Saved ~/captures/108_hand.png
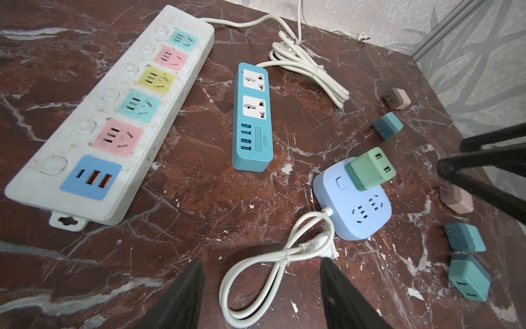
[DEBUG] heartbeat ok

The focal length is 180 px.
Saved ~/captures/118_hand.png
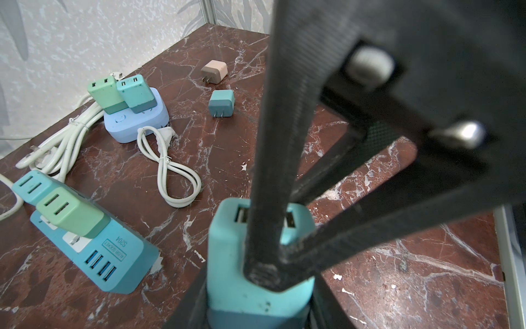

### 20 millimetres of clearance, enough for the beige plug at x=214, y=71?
Nope

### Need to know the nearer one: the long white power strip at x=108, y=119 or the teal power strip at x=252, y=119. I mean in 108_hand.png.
The long white power strip

